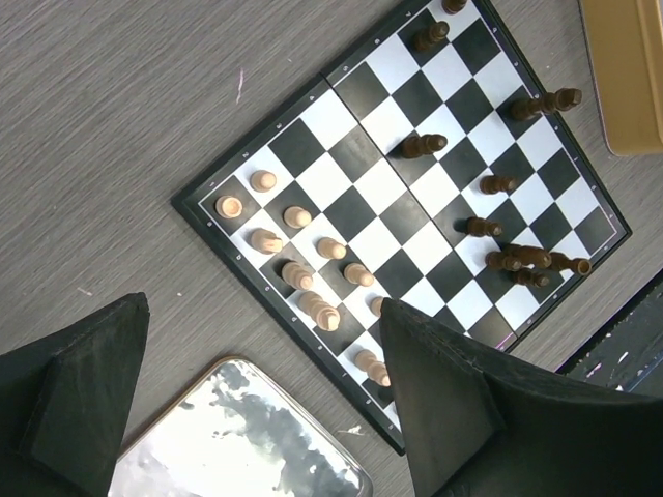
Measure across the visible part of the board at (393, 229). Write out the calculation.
True size ≈ 24.5 cm
Endpoints: (285, 328), (514, 121)
Size in pixels = √((514 - 285)² + (328 - 121)²) = 309 px
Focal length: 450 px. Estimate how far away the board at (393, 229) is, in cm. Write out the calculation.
Depth = focal length · true size / size in pixels = 450 · 24.5 / 309 = 35.7 cm
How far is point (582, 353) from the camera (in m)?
0.417
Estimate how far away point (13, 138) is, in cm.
30.2
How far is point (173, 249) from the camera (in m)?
0.331
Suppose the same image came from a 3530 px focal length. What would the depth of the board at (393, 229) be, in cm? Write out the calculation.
Depth = focal length · true size / size in pixels = 3530 · 24.5 / 309 = 279.9 cm
